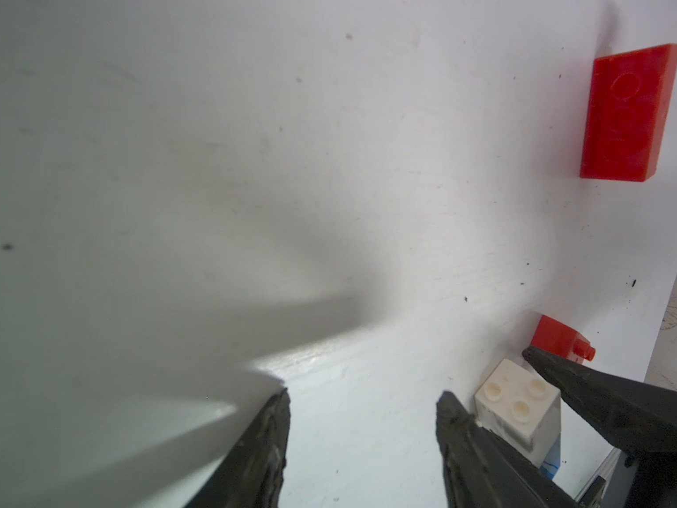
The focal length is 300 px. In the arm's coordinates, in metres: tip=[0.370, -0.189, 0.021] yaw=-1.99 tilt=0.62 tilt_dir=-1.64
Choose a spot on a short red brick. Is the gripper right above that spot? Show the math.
Short red brick: pixel (557, 335)
Going straight down, the gripper lands at: (336, 374)
Error right in the image ≈ 0.159 m
Error up in the image ≈ -0.035 m (measured in the arm's xy plane; from this camera angle, the point appears above the landing spot)
Image right, in the arm's axes = (cos(yaw), sin(yaw)) = (cos(-1.99), sin(-1.99)) = (-0.407, -0.913)
Image up, in the arm's axes = (-sin(yaw), cos(yaw)) = (0.913, -0.407)
Move = error right × image right + error up × image up = 0.159 × (-0.407, -0.913) + (-0.035) × (0.913, -0.407) = (-0.097, -0.131) m
New position = tip + move = (0.370, -0.189) + (-0.097, -0.131) = (0.273, -0.320) m
Distance to move = √((-0.097)² + (-0.131)²) = 0.163 m
Lined up (within 0.02 m)? 0.163 ≥ 0.02, so no
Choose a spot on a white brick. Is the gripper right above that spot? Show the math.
White brick: pixel (517, 405)
Going straight down, the gripper lands at: (336, 374)
Error right in the image ≈ 0.098 m
Error up in the image ≈ -0.048 m
Image right, in the arm's axes = (cos(yaw), sin(yaw)) = (cos(-1.99), sin(-1.99)) = (-0.407, -0.913)
Image up, in the arm's axes = (-sin(yaw), cos(yaw)) = (0.913, -0.407)
Move = error right × image right + error up × image up = 0.098 × (-0.407, -0.913) + (-0.048) × (0.913, -0.407) = (-0.084, -0.070) m
New position = tip + move = (0.370, -0.189) + (-0.084, -0.070) = (0.286, -0.259) m
Distance to move = √((-0.084)² + (-0.070)²) = 0.109 m
Lined up (within 0.02 m)? 0.109 ≥ 0.02, so no
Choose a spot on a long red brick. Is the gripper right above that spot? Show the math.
Long red brick: pixel (627, 111)
Going straight down, the gripper lands at: (336, 374)
Error right in the image ≈ 0.181 m
Error up in the image ≈ 0.096 m
Image right, in the arm's axes = (cos(yaw), sin(yaw)) = (cos(-1.99), sin(-1.99)) = (-0.407, -0.913)
Image up, in the arm's axes = (-sin(yaw), cos(yaw)) = (0.913, -0.407)
Move = error right × image right + error up × image up = 0.181 × (-0.407, -0.913) + 0.096 × (0.913, -0.407) = (0.014, -0.204) m
New position = tip + move = (0.370, -0.189) + (0.014, -0.204) = (0.384, -0.393) m
Distance to move = √(0.014² + (-0.204)²) = 0.204 m
Lined up (within 0.02 m)? 0.204 ≥ 0.02, so no
